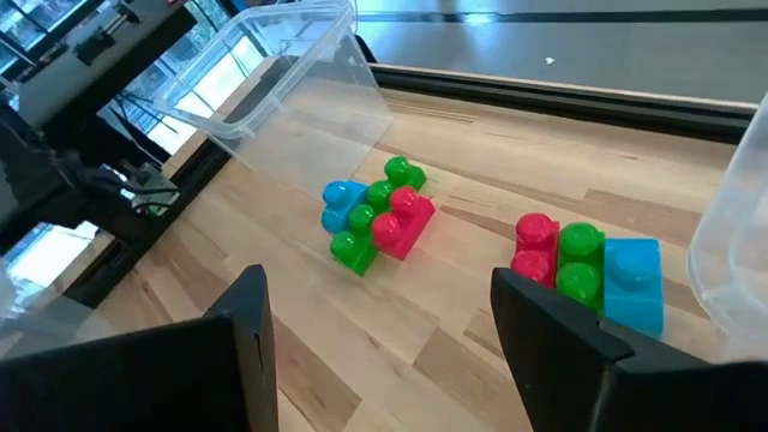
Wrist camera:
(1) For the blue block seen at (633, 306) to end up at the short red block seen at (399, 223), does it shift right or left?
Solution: left
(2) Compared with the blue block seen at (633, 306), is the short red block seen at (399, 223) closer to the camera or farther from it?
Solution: farther
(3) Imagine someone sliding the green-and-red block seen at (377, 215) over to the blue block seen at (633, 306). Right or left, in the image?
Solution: right
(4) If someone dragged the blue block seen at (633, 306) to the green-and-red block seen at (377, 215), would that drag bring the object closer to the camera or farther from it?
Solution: farther
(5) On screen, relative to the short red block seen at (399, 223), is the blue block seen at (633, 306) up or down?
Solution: down
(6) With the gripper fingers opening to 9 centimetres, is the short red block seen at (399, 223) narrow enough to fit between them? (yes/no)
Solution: yes
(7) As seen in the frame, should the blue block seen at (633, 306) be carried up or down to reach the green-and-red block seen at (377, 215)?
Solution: up
